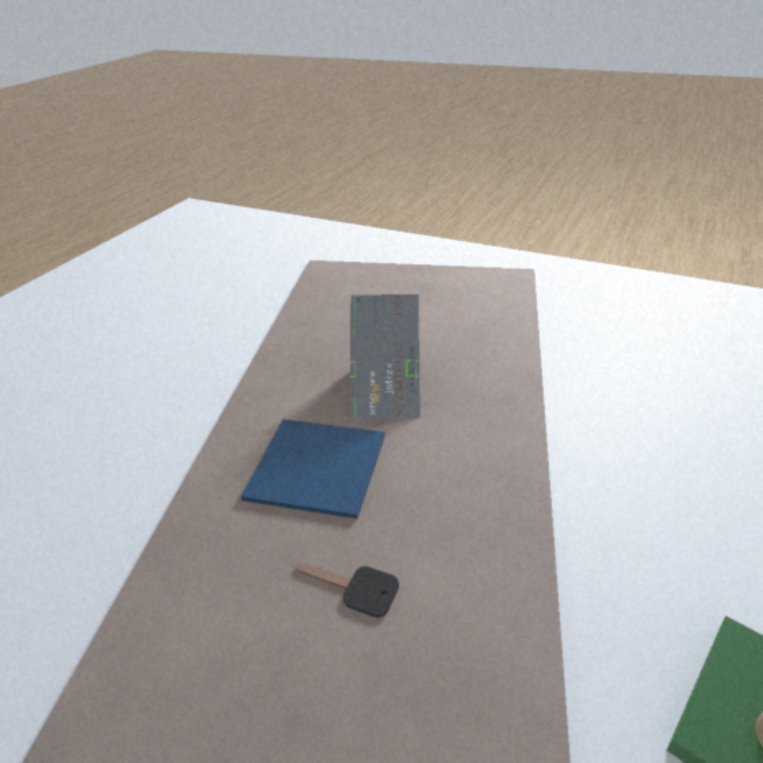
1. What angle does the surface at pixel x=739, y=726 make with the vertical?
90°
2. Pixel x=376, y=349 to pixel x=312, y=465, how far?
98 millimetres
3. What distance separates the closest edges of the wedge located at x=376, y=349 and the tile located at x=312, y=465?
14 millimetres
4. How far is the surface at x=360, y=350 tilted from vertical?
44°
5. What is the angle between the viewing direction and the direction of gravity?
53°
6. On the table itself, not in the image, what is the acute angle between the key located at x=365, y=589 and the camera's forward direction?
65°
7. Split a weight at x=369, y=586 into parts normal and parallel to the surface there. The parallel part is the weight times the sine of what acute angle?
0°
